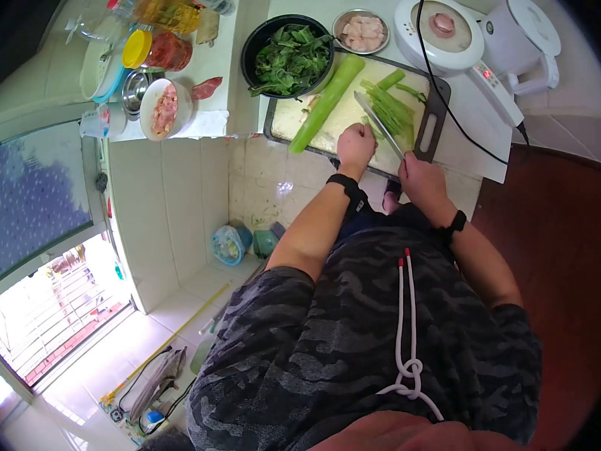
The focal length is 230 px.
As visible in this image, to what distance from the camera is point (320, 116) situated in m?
0.487

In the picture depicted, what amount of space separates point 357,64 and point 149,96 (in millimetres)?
492

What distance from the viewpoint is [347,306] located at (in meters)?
0.250

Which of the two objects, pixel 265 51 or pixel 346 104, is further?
pixel 346 104

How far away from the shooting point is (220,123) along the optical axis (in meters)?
0.449

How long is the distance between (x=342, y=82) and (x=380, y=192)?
2.803 ft

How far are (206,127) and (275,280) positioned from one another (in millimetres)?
387

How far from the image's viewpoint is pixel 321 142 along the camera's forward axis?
53.8cm

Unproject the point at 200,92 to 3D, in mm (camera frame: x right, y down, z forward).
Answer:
(-222, -305, 424)

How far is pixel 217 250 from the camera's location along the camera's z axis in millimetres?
1421

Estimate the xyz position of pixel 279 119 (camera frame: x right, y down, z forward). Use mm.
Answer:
(-50, -273, 547)

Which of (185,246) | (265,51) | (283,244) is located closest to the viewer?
(283,244)

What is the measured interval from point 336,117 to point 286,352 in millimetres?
500

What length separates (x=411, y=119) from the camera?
1.461ft

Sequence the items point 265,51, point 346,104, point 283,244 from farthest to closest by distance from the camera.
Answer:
point 346,104
point 265,51
point 283,244

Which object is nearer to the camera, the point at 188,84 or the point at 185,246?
the point at 188,84

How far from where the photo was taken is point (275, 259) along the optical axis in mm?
341

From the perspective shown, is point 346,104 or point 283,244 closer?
point 283,244

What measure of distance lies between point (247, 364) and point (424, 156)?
1.768ft

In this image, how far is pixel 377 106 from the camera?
1.476 feet

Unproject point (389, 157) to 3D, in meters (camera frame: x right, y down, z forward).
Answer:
(0.209, -0.159, 0.495)

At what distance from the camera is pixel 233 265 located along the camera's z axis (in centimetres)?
150.4

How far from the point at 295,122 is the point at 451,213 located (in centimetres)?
41.3
